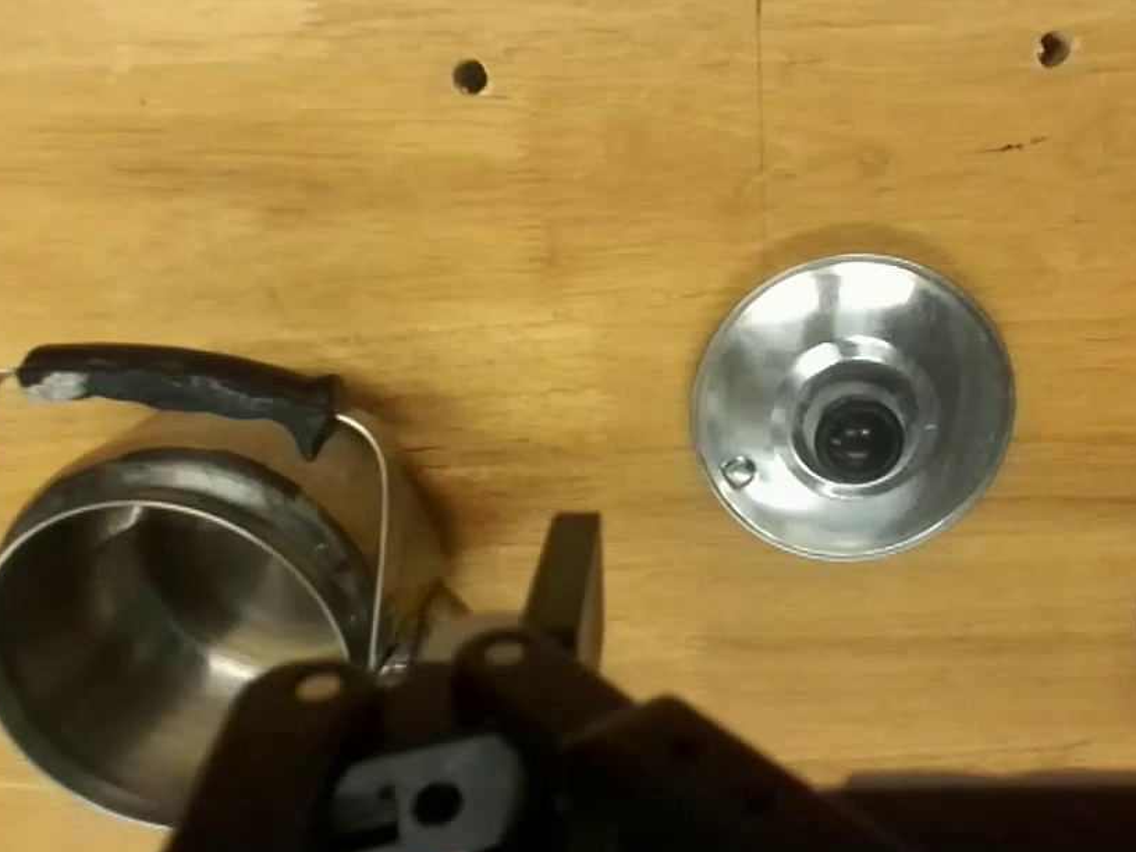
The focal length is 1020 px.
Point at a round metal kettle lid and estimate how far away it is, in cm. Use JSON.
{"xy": [854, 401], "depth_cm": 29.3}
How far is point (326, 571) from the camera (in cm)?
25.8
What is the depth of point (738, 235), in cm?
29.6
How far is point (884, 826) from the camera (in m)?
0.081
